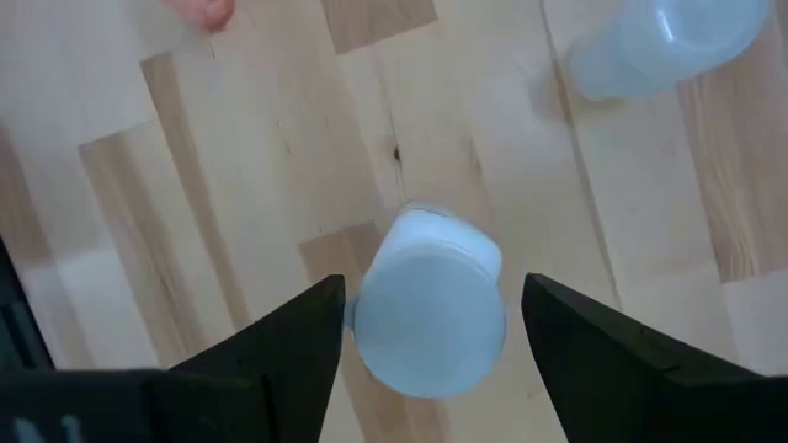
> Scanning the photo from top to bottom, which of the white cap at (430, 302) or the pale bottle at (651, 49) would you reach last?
The white cap
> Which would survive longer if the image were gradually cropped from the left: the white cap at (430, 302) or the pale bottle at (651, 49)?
The pale bottle
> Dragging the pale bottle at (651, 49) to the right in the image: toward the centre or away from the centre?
Away from the centre
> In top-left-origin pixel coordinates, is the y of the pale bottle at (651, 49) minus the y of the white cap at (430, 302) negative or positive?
Negative
